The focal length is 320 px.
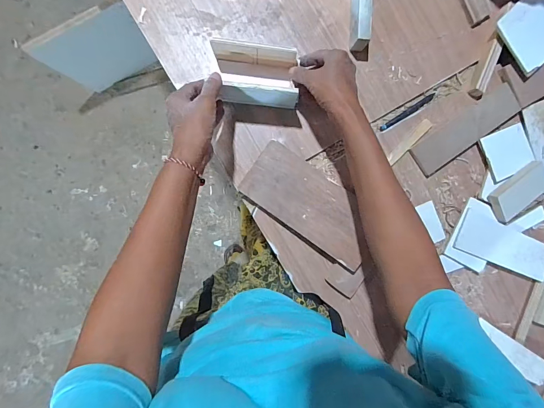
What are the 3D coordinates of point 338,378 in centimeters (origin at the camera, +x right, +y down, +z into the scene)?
(5.5, 14.2, 26.0)

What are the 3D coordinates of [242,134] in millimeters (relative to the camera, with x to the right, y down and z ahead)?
(-43, -103, 491)

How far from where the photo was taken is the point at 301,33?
48.6 centimetres

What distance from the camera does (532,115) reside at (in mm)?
491

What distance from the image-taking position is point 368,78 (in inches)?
19.43

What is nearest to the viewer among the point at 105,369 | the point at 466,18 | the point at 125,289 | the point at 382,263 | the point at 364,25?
the point at 105,369

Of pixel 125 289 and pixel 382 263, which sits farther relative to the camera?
pixel 382 263

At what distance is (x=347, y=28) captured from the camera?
0.487 meters

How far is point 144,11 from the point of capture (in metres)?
0.478

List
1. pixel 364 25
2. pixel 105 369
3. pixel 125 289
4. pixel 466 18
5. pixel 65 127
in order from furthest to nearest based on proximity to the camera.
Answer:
pixel 65 127
pixel 466 18
pixel 364 25
pixel 125 289
pixel 105 369

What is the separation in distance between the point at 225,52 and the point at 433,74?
0.324m

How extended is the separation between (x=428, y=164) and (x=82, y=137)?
1155 mm

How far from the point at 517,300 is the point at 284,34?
0.579 m

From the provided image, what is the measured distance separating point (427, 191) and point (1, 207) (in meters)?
1.388

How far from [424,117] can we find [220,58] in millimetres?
322

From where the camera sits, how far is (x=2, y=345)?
1.278 metres

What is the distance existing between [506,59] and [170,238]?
560 mm

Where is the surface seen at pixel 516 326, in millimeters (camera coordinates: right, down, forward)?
(419, 210, 515)

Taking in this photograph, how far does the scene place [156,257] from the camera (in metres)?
0.317

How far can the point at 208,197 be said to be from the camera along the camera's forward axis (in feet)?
4.059

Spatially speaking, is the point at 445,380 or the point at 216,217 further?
the point at 216,217

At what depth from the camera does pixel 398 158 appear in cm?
49.3

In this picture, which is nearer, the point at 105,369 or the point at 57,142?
the point at 105,369
